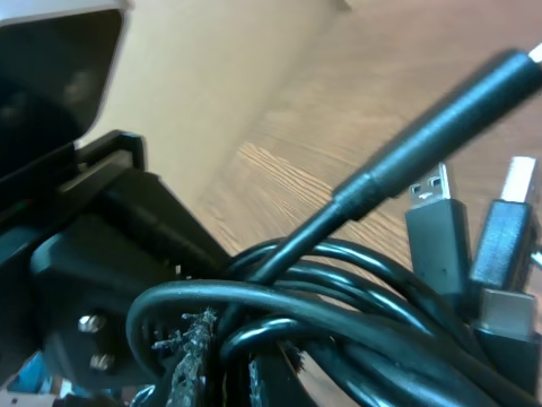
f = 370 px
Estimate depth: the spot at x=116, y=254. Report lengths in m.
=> ~0.098 m
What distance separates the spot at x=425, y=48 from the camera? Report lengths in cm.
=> ~53.6 cm
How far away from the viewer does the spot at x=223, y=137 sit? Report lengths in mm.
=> ~905 mm
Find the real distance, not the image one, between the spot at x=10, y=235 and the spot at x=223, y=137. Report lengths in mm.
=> ~834 mm
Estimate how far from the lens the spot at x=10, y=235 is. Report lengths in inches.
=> ~3.6 in
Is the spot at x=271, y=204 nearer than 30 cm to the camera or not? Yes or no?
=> no
